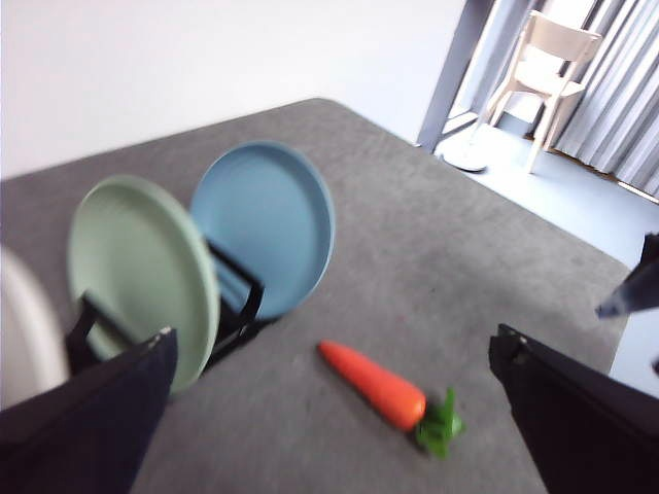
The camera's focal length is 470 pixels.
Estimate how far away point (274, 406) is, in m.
0.483
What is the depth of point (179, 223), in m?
0.409
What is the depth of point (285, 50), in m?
0.950
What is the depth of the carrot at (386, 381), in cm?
51.0
